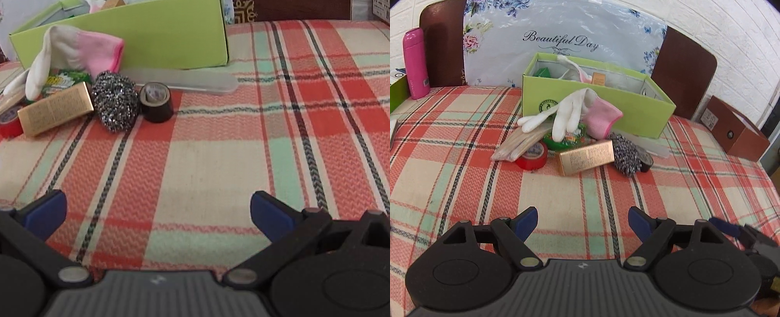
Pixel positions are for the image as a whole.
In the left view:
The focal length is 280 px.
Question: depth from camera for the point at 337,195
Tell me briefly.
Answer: The point at 337,195 is at a depth of 0.180 m.

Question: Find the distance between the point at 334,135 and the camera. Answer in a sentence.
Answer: Judging by eye, the point at 334,135 is 0.220 m from the camera.

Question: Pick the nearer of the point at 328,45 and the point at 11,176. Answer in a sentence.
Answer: In the comparison between the point at 328,45 and the point at 11,176, the closer to the camera is the point at 11,176.

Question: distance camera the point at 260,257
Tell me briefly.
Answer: The depth at the point at 260,257 is 0.069 m.

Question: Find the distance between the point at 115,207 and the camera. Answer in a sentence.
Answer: Relative to the camera, the point at 115,207 sits at a depth of 0.198 m.

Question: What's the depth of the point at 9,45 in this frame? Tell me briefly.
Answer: The point at 9,45 is at a depth of 0.478 m.

